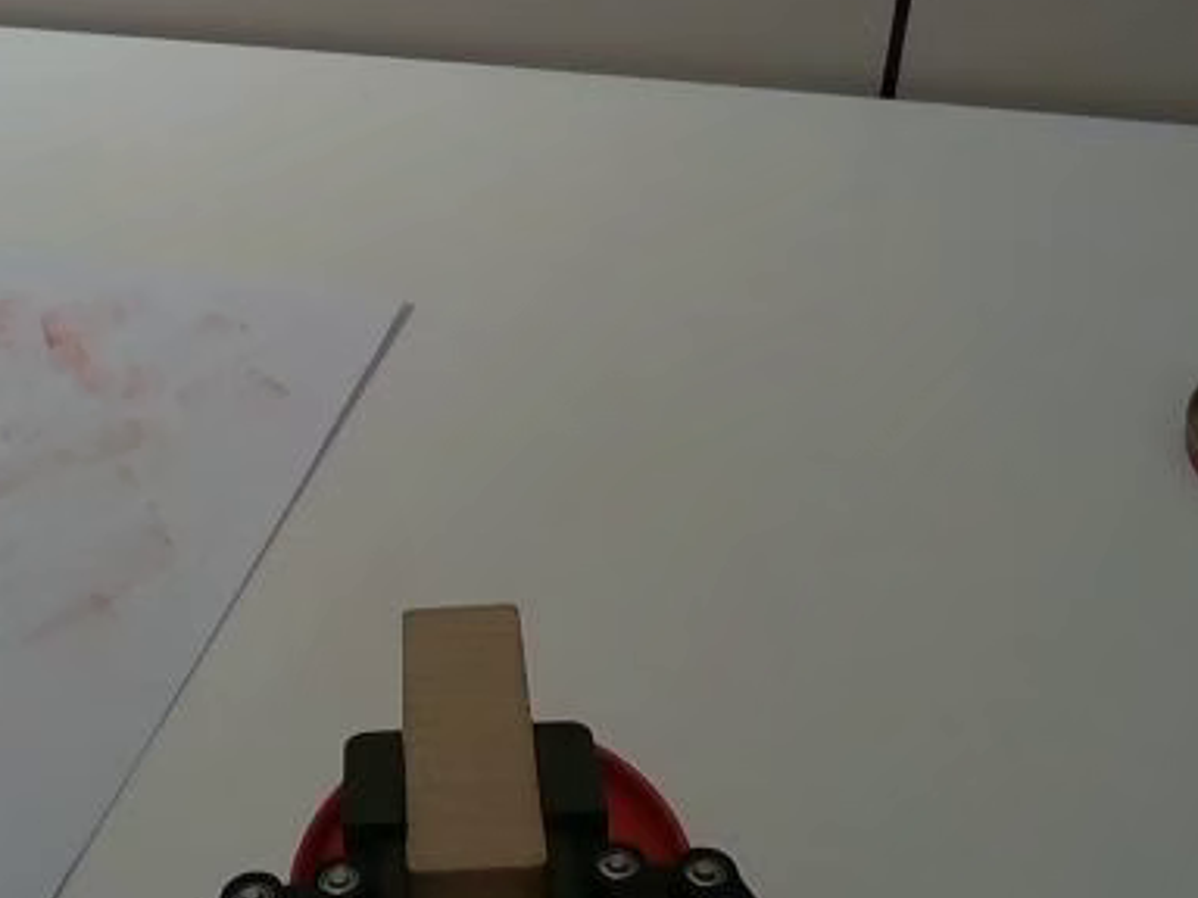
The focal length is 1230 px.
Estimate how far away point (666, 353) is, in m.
0.313
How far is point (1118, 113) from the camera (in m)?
0.392
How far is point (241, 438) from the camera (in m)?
0.301
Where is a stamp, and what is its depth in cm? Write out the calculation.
Position in the image: (469, 777)
Edge pixels: (402, 802), (540, 796)
Apparent size = sqrt((540 - 402)^2 + (802 - 796)^2) = 138 px
Actual size: about 1.8 cm
Depth = focal length * actual size / apparent size = 1230 * 1.8 / 138 = 16.0 cm
